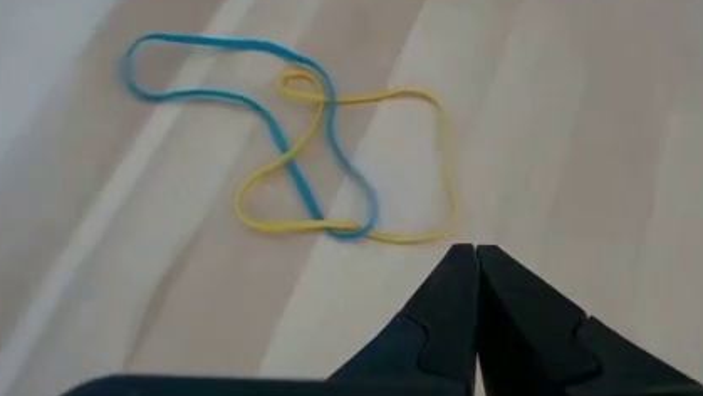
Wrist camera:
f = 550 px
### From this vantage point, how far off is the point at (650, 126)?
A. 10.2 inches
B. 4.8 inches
A

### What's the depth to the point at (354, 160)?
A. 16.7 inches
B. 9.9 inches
B

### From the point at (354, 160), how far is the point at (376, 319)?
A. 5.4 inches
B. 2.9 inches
B

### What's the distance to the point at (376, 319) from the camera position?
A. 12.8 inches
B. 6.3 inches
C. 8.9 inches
C

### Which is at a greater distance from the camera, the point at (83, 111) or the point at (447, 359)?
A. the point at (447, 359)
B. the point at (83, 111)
B

